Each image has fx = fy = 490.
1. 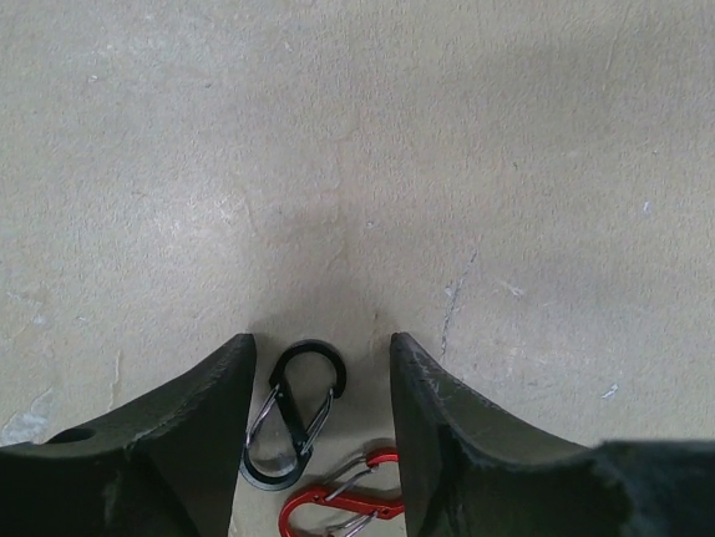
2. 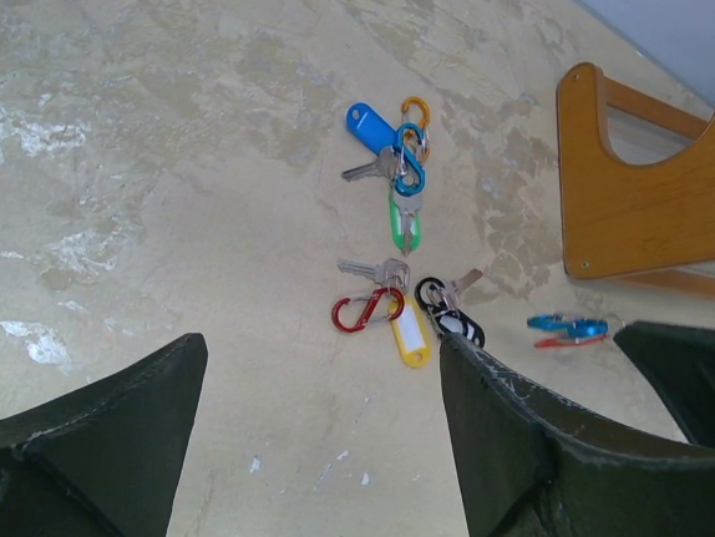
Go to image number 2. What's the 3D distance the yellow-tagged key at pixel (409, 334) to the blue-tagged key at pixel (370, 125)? 14.4 cm
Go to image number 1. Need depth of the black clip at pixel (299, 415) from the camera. 15.6 cm
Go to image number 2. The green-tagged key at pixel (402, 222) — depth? 34.0 cm
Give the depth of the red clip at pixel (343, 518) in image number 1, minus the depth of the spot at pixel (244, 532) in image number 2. -10.1 cm
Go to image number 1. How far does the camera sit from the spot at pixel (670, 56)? 13.8 cm
